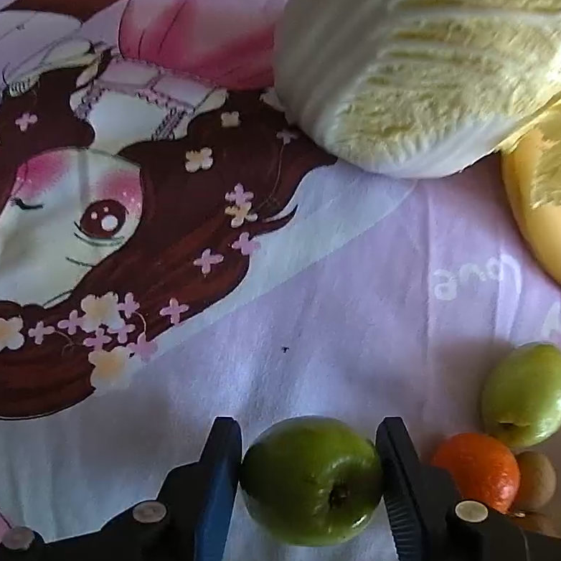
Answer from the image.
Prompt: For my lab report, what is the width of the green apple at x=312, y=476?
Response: I'd say 3.5 cm.

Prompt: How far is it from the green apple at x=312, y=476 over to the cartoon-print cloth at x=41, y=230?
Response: About 14.7 cm, straight-line.

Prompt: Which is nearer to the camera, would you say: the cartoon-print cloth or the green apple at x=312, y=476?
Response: It's the green apple.

